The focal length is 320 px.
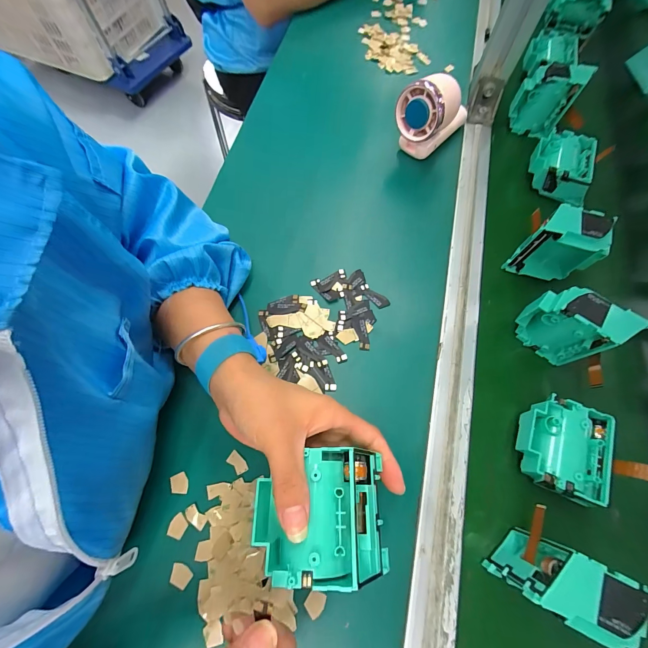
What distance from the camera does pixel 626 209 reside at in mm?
433

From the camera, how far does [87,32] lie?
120.1cm

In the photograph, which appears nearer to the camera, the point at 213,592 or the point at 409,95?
the point at 213,592

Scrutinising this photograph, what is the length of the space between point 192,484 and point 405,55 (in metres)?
0.660

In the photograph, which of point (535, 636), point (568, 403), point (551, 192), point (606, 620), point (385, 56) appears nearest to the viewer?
point (606, 620)

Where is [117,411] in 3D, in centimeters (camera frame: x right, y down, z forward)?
(-13.0, 5.5, 20.1)

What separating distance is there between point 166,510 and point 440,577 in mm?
232

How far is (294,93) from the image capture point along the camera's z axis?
1.708 ft

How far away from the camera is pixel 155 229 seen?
26.4 cm

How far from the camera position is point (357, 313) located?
0.334 metres

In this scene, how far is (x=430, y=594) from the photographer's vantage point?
246 millimetres

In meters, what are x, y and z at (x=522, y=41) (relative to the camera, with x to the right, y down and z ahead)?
(0.252, -0.359, 0.403)

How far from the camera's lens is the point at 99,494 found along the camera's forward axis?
198 millimetres

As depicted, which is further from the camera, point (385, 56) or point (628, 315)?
point (385, 56)

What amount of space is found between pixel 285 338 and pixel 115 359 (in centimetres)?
15.3

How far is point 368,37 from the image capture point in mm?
523

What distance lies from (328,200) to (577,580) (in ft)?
1.887

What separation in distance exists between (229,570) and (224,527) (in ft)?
0.103

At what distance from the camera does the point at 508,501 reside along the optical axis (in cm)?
27.6

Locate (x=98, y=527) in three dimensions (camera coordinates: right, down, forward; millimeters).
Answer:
(-141, 127, 198)

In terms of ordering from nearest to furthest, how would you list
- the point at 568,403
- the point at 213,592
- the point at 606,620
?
the point at 606,620, the point at 213,592, the point at 568,403

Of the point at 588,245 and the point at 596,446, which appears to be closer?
the point at 596,446

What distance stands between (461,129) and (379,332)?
0.329 meters
